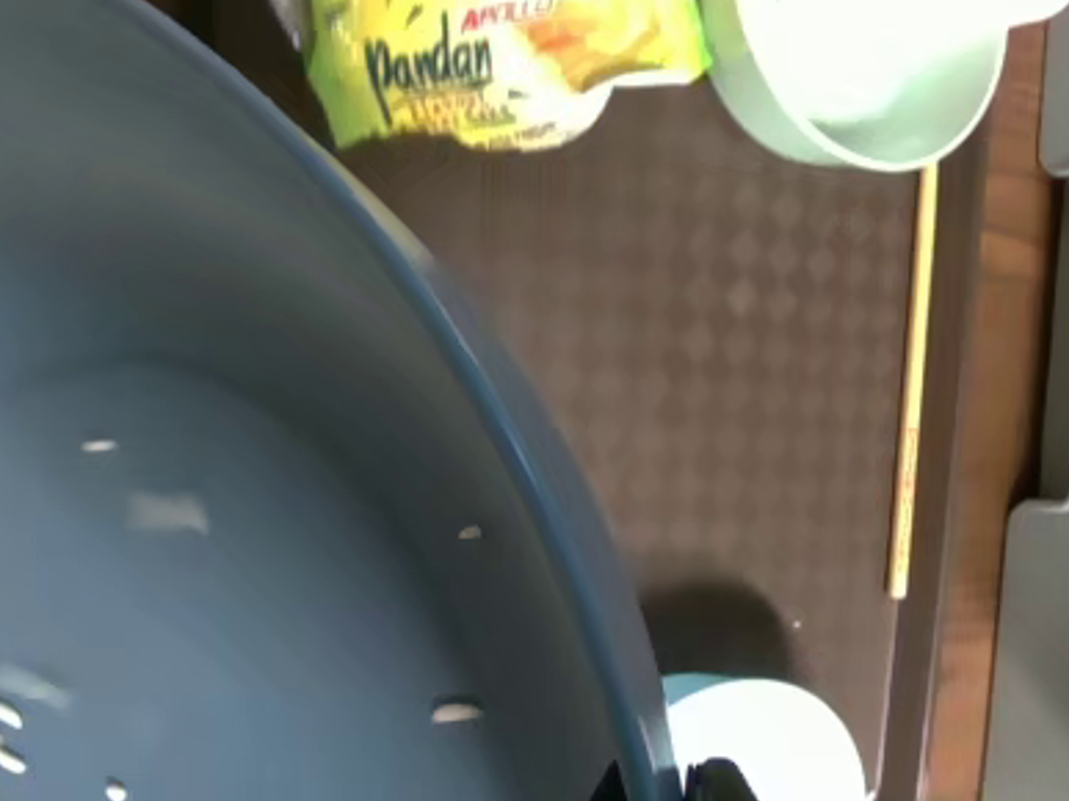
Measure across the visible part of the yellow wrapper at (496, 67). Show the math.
Actual size ≈ 12.4 cm
Edge pixels: (307, 67), (705, 67)
Apparent size = 705 - 307 = 398 px
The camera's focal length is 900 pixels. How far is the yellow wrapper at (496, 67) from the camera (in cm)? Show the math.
Distance = focal length · actual size / apparent size = 900 · 12.4 / 398 = 28.0 cm
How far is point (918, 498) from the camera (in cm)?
38.3
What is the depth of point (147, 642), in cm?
13.5
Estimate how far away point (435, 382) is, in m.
0.106
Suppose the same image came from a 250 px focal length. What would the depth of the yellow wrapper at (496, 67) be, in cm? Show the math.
Distance = focal length · actual size / apparent size = 250 · 12.4 / 398 = 7.8 cm
